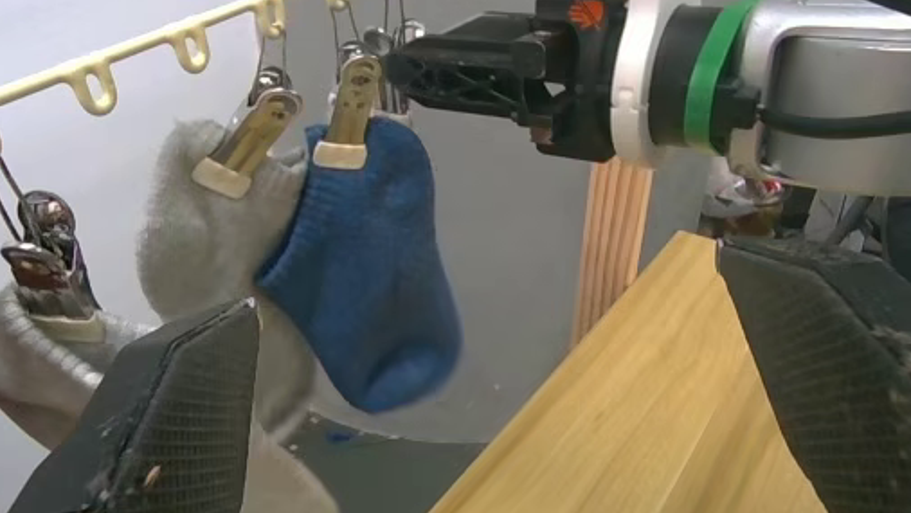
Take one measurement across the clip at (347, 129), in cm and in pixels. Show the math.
True span ~ 4.1 cm
Edge pixels: (335, 169), (370, 57)
Span in the image = sqrt((370 - 335)**2 + (169 - 57)**2) = 117 px
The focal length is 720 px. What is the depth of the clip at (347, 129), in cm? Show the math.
Depth = focal length * true span / span in the image = 720 * 4.1 / 117 = 25.2 cm
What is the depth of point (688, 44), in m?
0.221
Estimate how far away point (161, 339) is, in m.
0.086
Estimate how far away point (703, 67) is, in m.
0.217
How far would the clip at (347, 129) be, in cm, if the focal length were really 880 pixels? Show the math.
Depth = focal length * true span / span in the image = 880 * 4.1 / 117 = 30.8 cm
